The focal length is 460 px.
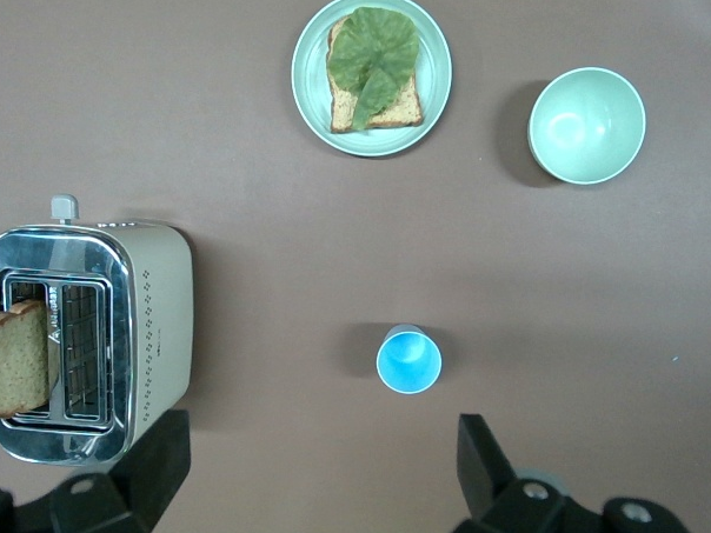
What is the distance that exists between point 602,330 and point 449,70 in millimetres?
401

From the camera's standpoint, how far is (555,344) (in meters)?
0.623

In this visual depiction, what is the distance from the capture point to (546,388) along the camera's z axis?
0.630 m

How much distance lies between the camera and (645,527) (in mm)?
92

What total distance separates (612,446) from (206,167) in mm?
681

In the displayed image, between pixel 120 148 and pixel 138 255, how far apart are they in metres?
0.218

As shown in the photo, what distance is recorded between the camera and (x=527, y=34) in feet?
1.897

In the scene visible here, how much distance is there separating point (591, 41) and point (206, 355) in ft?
2.159

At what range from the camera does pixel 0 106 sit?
60.5 cm

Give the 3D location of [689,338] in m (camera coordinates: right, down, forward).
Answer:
(0.453, 0.098, 0.616)

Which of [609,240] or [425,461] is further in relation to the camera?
[425,461]

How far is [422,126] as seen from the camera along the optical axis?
0.581 metres

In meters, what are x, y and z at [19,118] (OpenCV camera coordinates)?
(-0.453, -0.200, 0.607)

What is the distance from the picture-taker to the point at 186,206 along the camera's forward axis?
61.5cm

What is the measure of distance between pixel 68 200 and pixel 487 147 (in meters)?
0.502

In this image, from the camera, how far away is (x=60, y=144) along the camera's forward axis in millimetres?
609

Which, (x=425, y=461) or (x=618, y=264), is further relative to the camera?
(x=425, y=461)

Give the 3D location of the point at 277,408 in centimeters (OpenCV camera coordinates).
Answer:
(-11.1, 20.2, 64.5)

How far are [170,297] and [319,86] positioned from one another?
0.321 metres

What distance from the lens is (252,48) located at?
23.21 inches
